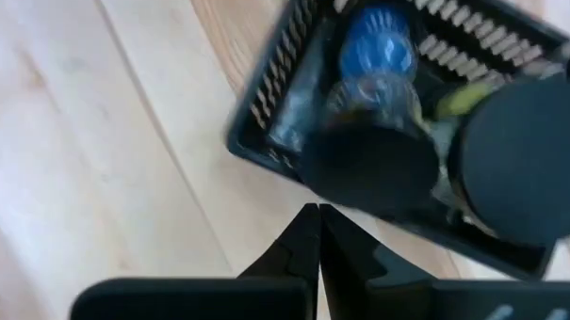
(1) Need depth of the black disc near (369, 168) from the camera. Answer in millimeters. Roughly is fine. Spell it out.
Solution: ninety-six millimetres
(2) Give me the range from the camera to the spot at (535, 189). Answer in millimeters. Roughly is fine. Spell it out.
Solution: eighty-one millimetres
(3) What's the distance from my viewpoint to the spot at (232, 82)? Answer in millimeters. Roughly is fine. Spell it out.
Solution: one hundred seventy-four millimetres
(4) How far off is the spot at (560, 215) from whoever took this picture? Answer in millimeters. Roughly is fine. Spell it out.
Solution: eighty-two millimetres
(5) I need to know: is the spot at (428, 52) over 300 millimetres from the camera? (yes/no)
Solution: no
(6) distance camera the spot at (40, 94)
Answer in millimeters. Roughly is fine. Spell it out.
Solution: one hundred sixty-two millimetres
(7) Given 80 millimetres, is the spot at (138, 248) nearer the camera than that? (yes/no)
Solution: no
